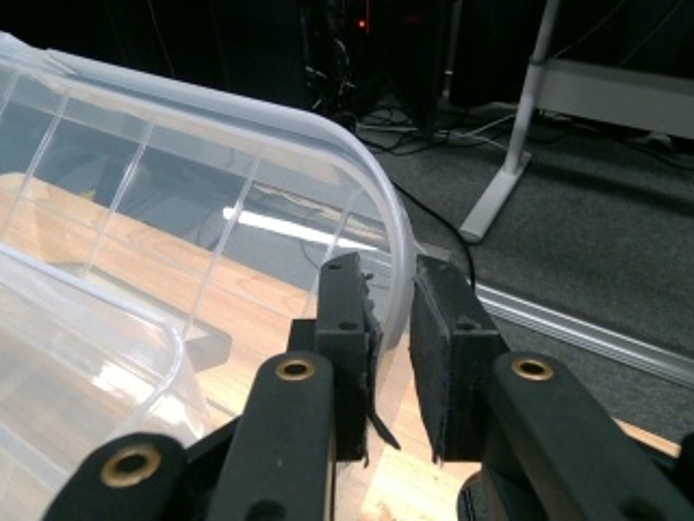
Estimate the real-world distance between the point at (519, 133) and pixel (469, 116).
1.3 feet.

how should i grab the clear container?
pinch it by the rim and don't squeeze too hard, since the plastic could flex or crack.

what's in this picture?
a black two-fingered gripper is at the rim of a clear plastic container on a light wood surface, with cables and a metal leg on grey carpet behind it.

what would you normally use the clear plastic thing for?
storing or holding things

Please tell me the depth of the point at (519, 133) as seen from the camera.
4.7 feet.

